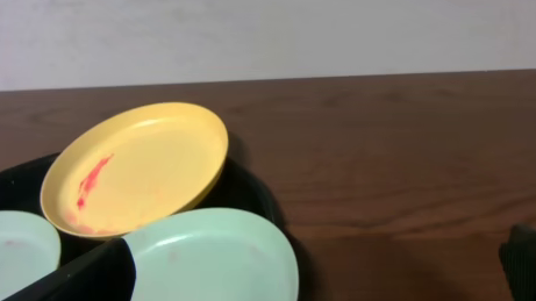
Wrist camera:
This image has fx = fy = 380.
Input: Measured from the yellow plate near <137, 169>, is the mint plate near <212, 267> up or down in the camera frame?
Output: Down.
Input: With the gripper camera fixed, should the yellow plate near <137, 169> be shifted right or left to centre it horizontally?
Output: Right.
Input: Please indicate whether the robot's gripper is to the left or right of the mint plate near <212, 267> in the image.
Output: Right.
